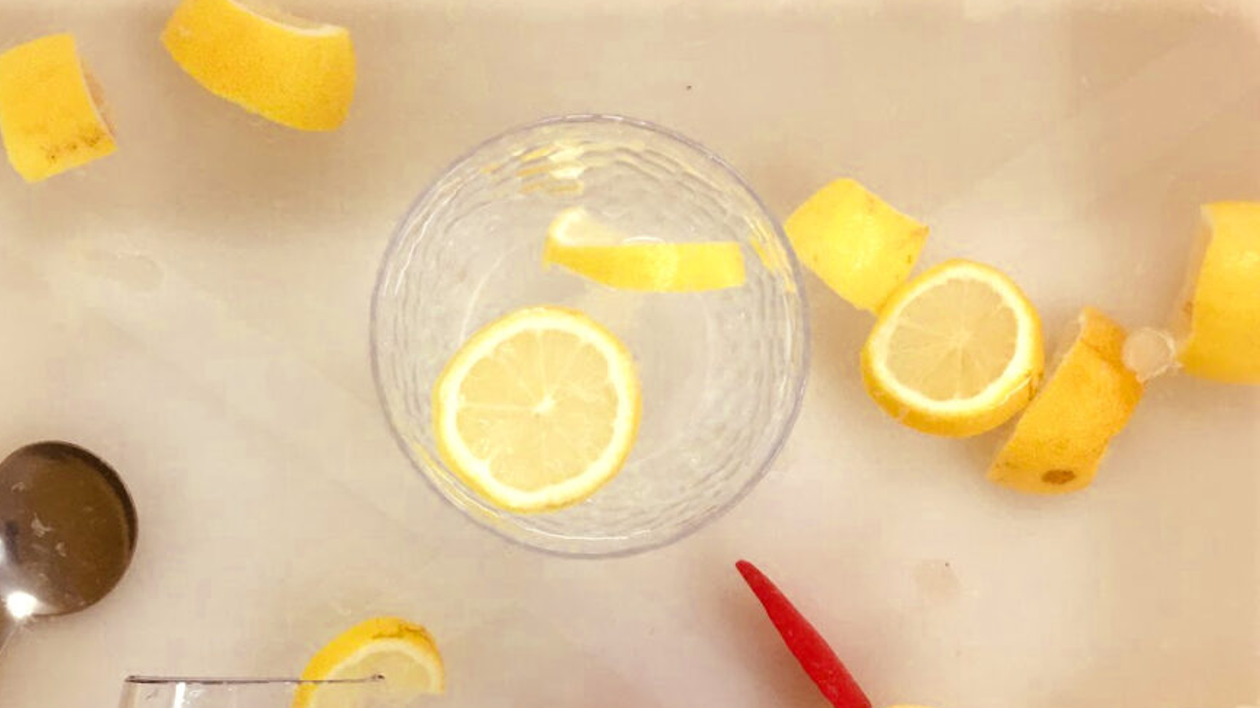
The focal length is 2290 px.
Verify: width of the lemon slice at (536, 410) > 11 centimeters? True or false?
False.
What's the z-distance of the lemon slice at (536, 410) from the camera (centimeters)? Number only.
61.9
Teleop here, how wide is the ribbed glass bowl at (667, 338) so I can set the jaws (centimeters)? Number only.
12.5
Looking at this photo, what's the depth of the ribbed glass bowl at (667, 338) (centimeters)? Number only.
66.2
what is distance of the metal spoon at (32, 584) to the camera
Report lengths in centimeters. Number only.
64.9
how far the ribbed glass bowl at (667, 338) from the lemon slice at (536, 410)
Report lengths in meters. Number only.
0.062
